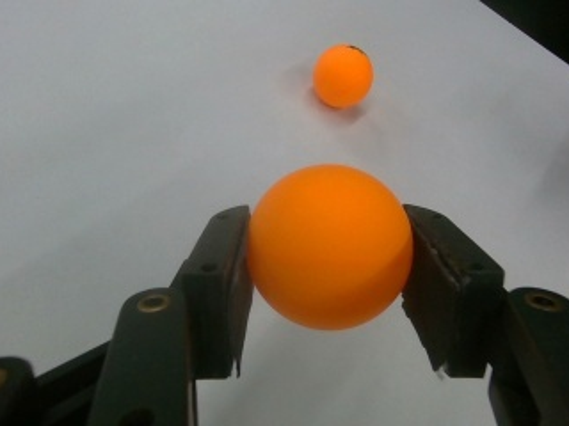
Which is the more distant of the point at (438, 400) and the held ball at (329, 245)? Answer: the point at (438, 400)
Which is the more distant of the point at (365, 284) and the point at (418, 68)? Answer: the point at (418, 68)
Which is the more distant of the point at (79, 146) and the point at (253, 378)? Answer: the point at (79, 146)
Which is the more distant of the point at (205, 306) and the point at (456, 149)? Answer: the point at (456, 149)
how far apart the point at (418, 68) and the held ball at (329, 245) Answer: about 12.1 in
